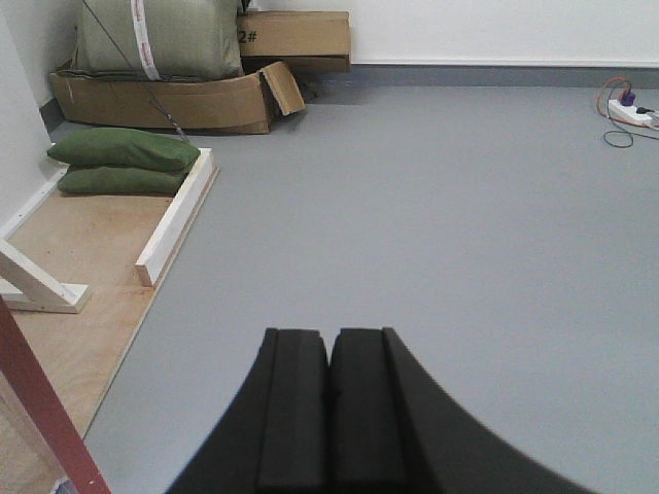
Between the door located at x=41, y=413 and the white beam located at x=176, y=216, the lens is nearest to the door.
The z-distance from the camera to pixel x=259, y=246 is 1.59 m.
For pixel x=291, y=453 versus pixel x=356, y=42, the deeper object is pixel x=356, y=42.
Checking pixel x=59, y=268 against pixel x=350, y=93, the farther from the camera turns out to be pixel x=350, y=93.
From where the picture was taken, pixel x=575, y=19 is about 2.36 m away.
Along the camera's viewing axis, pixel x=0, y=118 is 1.60 m out.
